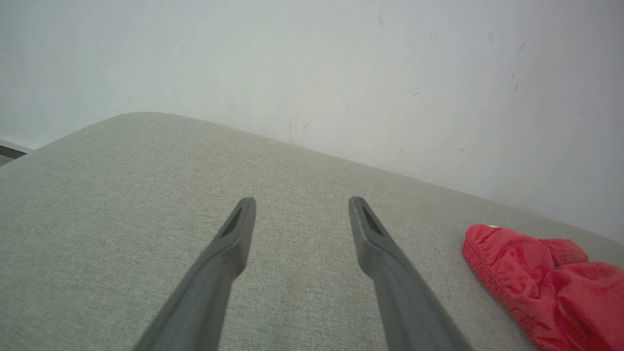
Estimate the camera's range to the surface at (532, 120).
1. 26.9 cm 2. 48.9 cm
2

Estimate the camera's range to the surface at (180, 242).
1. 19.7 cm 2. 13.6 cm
1

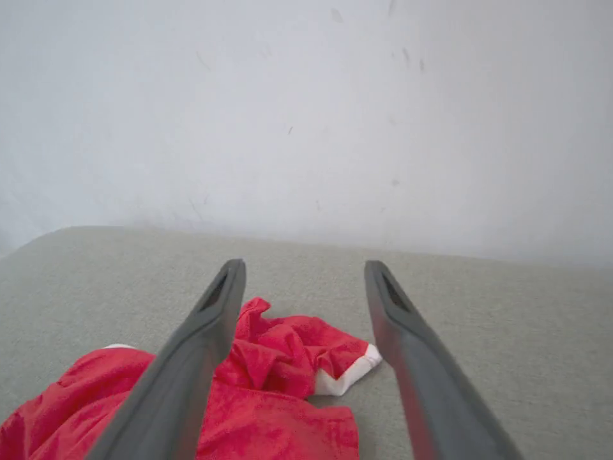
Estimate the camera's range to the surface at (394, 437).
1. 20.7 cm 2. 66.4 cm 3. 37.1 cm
1

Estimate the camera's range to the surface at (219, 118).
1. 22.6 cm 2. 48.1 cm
2

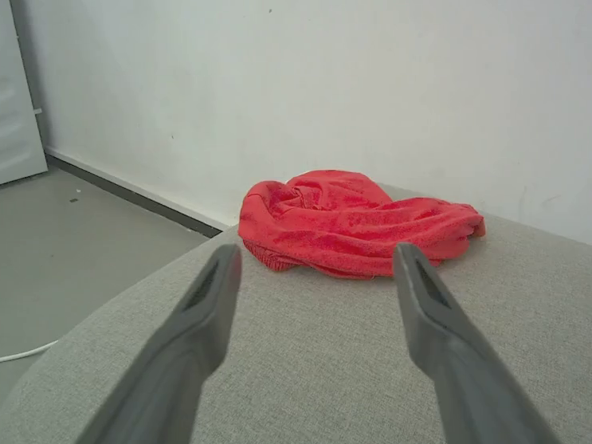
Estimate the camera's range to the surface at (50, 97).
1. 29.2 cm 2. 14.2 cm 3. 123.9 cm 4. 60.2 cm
3

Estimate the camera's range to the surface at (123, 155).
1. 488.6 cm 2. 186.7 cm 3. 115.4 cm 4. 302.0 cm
3

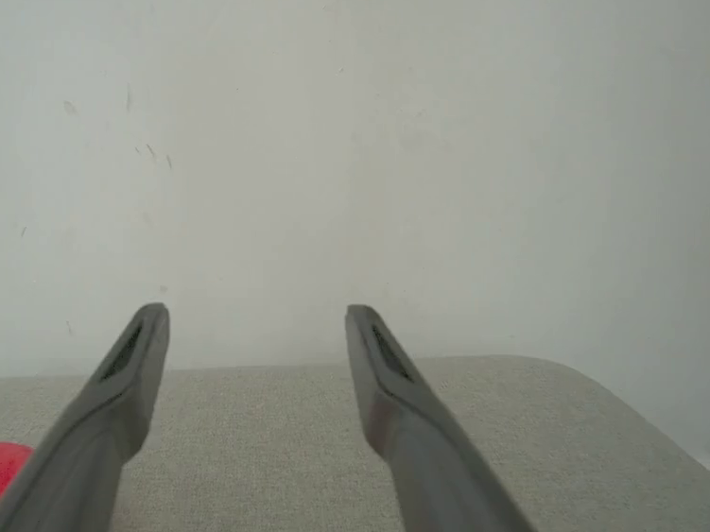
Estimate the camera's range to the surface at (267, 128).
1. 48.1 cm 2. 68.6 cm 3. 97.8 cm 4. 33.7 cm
1

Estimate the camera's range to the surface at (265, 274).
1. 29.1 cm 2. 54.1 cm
2

